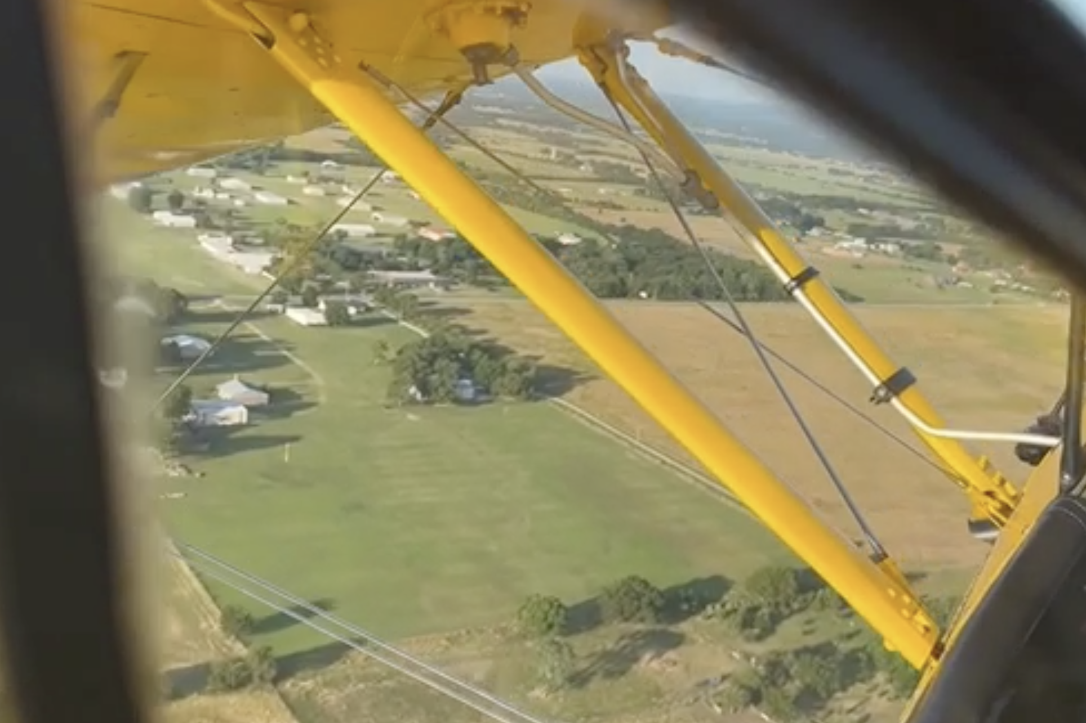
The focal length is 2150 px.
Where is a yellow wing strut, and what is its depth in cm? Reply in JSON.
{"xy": [796, 278], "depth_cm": 277.4}
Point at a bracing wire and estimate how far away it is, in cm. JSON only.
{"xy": [702, 303], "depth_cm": 294.4}
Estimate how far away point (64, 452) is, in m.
1.31
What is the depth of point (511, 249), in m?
2.33
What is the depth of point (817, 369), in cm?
326.3
